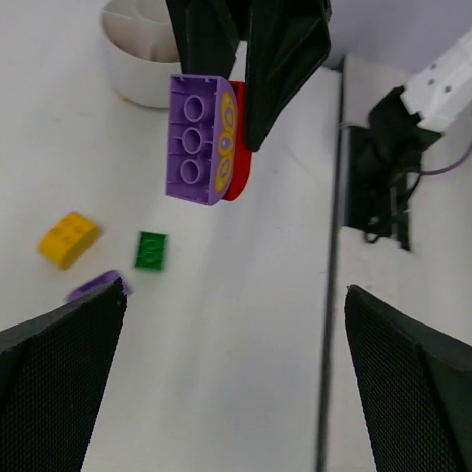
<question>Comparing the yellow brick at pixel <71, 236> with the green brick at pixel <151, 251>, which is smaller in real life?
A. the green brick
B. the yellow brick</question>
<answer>A. the green brick</answer>
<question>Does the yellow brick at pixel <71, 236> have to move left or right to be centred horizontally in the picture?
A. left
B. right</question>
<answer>B. right</answer>
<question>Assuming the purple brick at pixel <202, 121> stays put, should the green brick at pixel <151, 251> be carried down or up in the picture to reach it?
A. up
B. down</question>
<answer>A. up</answer>
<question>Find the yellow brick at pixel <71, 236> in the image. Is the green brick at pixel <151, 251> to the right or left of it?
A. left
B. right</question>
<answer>B. right</answer>
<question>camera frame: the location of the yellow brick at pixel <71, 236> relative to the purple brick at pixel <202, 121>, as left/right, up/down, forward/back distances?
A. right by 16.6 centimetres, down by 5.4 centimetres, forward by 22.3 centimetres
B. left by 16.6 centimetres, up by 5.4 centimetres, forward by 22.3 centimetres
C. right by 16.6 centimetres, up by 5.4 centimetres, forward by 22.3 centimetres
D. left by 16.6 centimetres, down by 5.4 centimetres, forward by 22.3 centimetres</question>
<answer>D. left by 16.6 centimetres, down by 5.4 centimetres, forward by 22.3 centimetres</answer>
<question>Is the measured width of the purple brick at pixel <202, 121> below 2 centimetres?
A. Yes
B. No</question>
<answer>B. No</answer>
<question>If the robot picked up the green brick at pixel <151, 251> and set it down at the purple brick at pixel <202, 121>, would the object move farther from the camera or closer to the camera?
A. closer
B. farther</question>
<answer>A. closer</answer>
